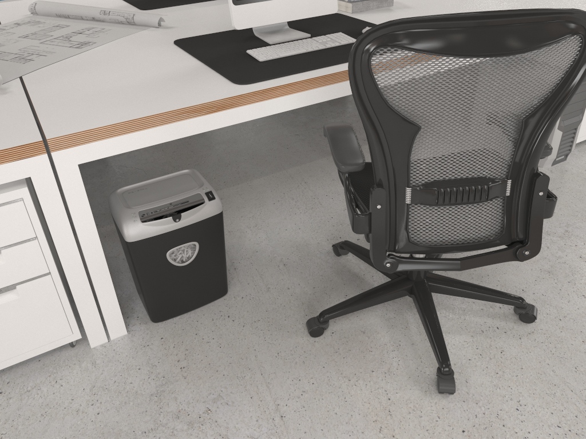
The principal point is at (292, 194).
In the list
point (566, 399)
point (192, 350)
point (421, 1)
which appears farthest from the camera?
point (421, 1)

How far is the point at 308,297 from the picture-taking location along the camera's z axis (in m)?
1.90

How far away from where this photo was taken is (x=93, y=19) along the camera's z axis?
8.35 ft

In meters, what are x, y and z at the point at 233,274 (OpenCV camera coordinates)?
(-0.24, 0.32, 2.03)

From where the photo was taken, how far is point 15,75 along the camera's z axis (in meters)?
1.83

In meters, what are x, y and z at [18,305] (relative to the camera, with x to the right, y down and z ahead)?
(-0.83, 0.34, 1.52)

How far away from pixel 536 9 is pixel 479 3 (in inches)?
66.1

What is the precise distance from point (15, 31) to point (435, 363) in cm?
236

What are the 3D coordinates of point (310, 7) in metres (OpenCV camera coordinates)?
(0.07, -0.77, 2.09)

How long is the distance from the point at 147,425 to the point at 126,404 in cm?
11

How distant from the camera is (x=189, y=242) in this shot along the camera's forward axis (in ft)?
5.56

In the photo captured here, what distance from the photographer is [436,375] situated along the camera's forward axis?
5.07 feet

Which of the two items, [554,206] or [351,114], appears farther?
[351,114]

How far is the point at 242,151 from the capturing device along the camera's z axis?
297cm

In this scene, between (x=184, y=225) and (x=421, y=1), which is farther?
(x=421, y=1)

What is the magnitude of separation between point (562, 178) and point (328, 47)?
4.80ft

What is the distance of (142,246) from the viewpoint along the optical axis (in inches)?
63.6

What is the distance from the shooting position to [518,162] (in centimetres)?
133

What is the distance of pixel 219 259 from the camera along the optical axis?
1810 mm

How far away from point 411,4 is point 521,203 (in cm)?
160

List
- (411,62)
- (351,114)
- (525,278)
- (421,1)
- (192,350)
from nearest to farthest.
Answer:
1. (411,62)
2. (192,350)
3. (525,278)
4. (421,1)
5. (351,114)

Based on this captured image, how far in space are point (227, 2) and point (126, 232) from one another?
5.73 ft
